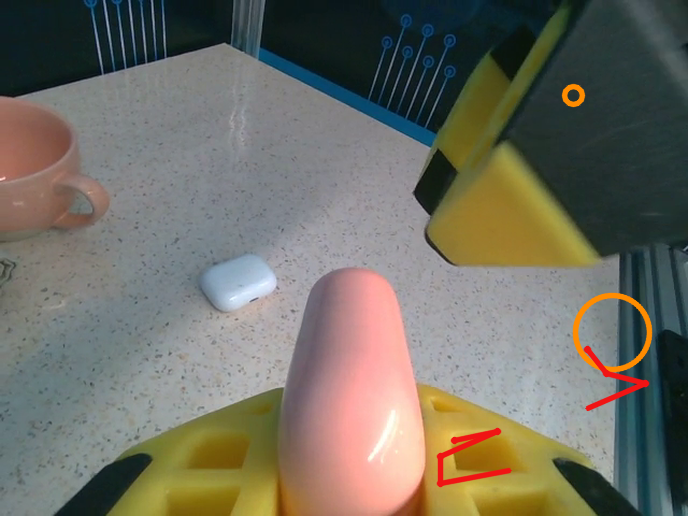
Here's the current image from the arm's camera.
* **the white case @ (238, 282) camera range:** 13.5 in
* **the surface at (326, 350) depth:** 2.7 in
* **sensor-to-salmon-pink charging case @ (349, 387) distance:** 2.4 in
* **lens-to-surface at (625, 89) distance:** 3.1 in
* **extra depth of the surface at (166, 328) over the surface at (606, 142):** 9.4 in
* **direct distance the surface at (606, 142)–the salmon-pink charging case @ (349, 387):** 2.8 in
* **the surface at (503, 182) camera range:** 3.6 in
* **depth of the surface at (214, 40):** 27.8 in
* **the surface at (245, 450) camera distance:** 2.7 in
